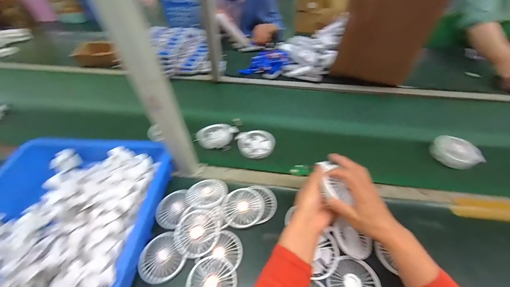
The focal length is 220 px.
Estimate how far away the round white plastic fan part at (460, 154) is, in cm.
57.5
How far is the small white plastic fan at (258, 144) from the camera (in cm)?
62.0
